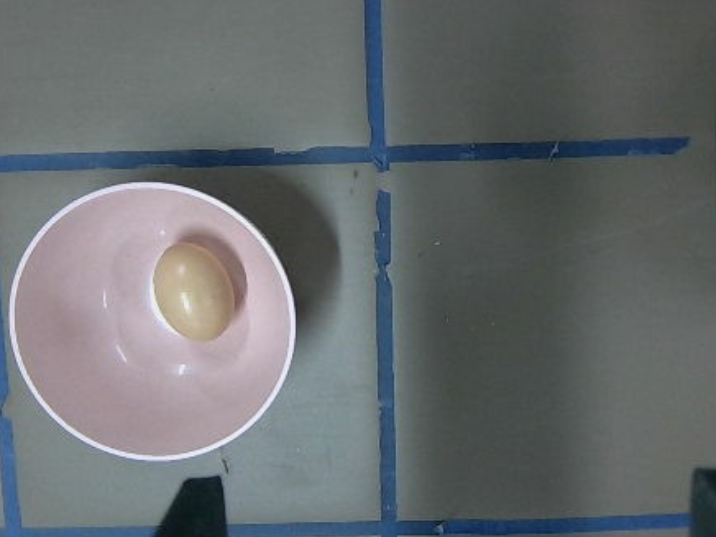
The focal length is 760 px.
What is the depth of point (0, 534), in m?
0.486
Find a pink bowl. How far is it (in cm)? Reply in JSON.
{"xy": [146, 393], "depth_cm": 44.8}
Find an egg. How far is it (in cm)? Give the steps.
Location: (189, 278)
Opposite edges: (193, 243), (193, 339)
Size in the image = 339 - 243 = 96 px
True size ≈ 5.4 cm
Depth = focal length * true size / size in the image = 760 * 5.4 / 96 = 42.8 cm
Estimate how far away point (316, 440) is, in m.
0.477
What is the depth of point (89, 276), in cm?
44.1
